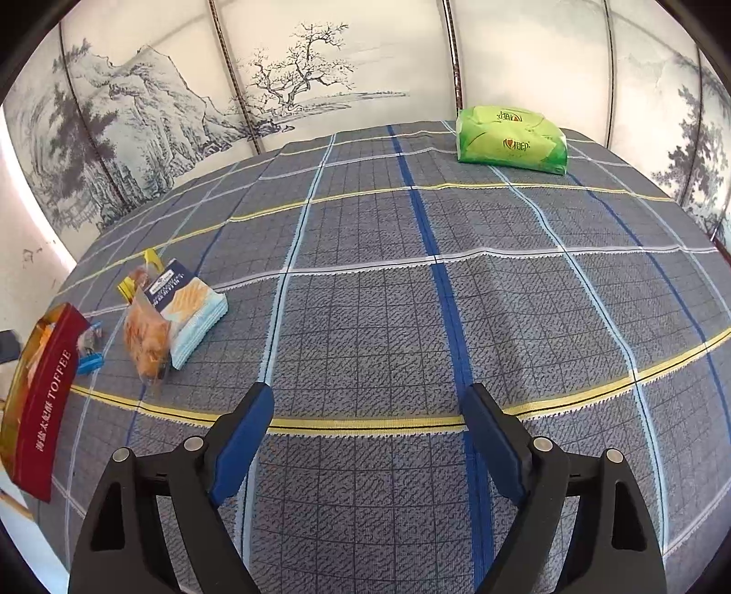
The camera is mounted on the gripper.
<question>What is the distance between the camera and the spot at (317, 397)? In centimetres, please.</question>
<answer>13.4 centimetres.</answer>
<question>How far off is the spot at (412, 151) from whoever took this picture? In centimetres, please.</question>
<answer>32.6 centimetres.</answer>
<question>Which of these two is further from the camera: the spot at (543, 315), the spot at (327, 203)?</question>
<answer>The spot at (327, 203).</answer>
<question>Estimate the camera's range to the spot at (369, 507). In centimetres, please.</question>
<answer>9.5 centimetres.</answer>
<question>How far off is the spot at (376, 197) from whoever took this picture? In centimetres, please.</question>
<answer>25.3 centimetres.</answer>
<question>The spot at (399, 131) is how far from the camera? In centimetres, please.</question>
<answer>40.9 centimetres.</answer>
